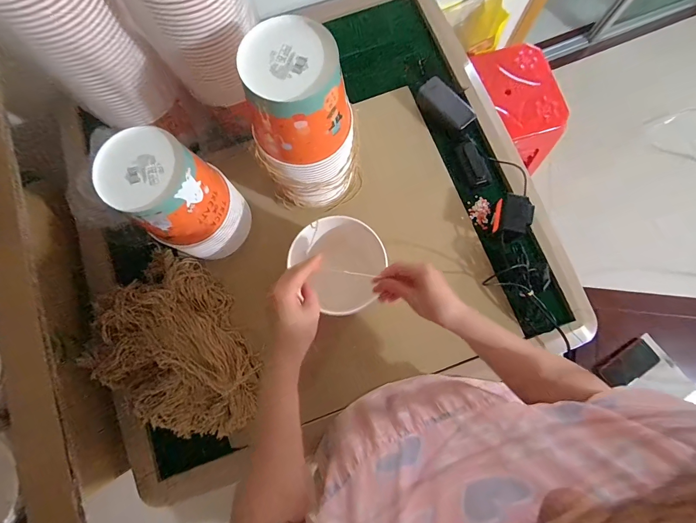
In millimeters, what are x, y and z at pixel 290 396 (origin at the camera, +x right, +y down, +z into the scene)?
(-71, 166, 408)

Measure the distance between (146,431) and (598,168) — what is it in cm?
180.1

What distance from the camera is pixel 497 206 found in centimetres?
66.1

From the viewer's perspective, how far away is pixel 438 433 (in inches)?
14.01

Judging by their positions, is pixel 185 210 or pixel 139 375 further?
pixel 139 375

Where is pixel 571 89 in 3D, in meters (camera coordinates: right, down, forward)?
(0.950, -0.729, 1.413)

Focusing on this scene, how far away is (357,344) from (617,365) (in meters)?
0.859

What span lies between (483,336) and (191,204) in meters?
0.453

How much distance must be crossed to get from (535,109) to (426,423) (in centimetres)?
94.5

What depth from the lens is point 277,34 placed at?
441mm

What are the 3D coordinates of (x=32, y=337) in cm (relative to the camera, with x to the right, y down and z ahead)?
(-53.7, 13.0, 56.5)

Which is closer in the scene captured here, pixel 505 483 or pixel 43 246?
pixel 505 483

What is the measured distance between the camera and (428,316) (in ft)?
1.440

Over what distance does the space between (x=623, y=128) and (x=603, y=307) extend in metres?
0.802

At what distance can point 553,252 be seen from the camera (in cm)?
67.4

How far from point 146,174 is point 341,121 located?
294 mm

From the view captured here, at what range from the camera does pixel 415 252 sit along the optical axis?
714 mm

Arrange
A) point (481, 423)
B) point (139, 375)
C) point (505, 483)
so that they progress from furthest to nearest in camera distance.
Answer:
1. point (139, 375)
2. point (481, 423)
3. point (505, 483)

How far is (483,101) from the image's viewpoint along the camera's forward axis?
0.762 metres

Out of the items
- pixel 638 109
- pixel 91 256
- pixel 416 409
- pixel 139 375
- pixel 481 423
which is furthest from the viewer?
pixel 638 109

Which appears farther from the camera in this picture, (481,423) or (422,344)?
(422,344)

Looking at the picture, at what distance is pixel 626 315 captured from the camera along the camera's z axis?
973 millimetres

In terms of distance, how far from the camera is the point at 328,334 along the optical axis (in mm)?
654
